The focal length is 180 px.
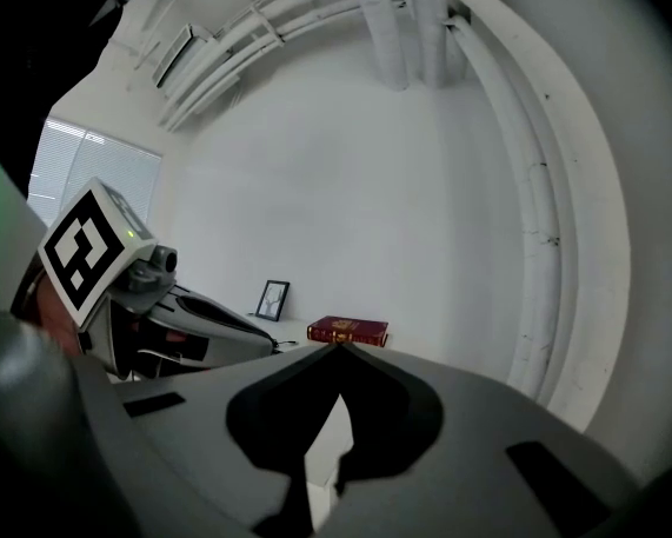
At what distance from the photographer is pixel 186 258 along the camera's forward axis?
145.8 centimetres

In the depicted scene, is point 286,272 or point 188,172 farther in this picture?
point 188,172

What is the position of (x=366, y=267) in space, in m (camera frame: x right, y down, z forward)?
(0.127, -0.004, 0.731)

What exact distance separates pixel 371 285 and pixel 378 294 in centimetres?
4.8

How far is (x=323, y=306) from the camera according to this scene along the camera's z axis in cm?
81.4

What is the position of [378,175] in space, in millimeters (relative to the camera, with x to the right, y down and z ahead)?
(185, -409, 709)

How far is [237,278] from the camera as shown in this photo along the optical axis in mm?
1080

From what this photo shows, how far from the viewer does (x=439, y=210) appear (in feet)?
1.989

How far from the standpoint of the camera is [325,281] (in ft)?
2.659

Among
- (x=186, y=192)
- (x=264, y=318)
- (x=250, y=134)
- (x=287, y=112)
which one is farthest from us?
(x=186, y=192)

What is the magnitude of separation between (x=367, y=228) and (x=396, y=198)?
0.175m

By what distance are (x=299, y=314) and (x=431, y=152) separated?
0.964 metres

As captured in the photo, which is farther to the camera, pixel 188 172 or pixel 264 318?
pixel 188 172

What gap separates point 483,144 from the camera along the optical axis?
508 millimetres

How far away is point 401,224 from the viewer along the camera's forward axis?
2.200 feet

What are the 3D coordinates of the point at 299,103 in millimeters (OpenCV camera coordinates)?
(-263, -1127, 922)

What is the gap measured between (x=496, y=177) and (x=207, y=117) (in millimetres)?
3120

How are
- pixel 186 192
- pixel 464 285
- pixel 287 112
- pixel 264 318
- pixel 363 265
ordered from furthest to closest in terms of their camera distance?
pixel 186 192
pixel 287 112
pixel 264 318
pixel 363 265
pixel 464 285

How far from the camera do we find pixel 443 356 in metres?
0.593

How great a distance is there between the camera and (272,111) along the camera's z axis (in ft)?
3.394

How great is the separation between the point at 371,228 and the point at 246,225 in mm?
802

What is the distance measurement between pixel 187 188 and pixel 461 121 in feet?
8.216

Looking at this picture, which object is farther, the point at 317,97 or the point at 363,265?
the point at 317,97
